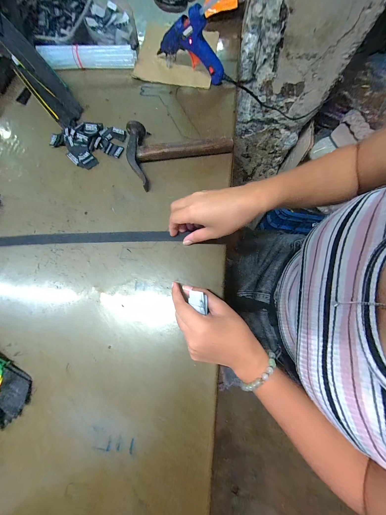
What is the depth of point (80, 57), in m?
0.384
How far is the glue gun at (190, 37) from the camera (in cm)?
35.9
